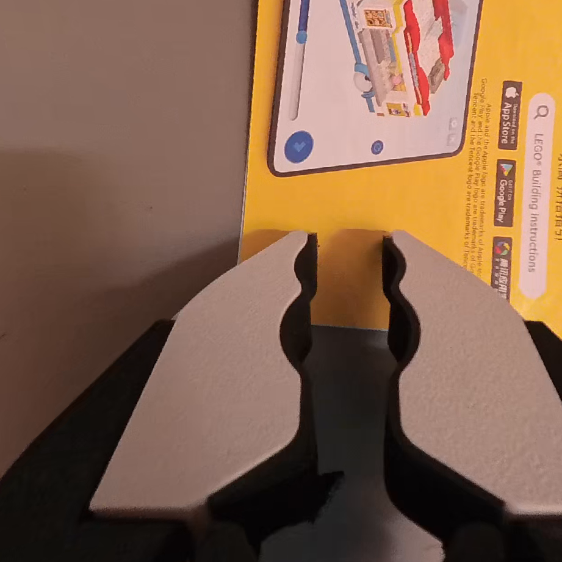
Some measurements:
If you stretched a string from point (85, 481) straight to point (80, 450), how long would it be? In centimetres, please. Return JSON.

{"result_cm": 0.6}

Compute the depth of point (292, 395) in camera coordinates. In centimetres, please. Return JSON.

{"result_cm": 8.0}

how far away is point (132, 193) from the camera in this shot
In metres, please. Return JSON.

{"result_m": 0.156}

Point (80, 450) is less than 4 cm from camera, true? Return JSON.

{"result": false}

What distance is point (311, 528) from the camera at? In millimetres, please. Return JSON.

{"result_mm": 147}

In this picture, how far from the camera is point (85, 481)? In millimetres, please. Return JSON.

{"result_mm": 71}

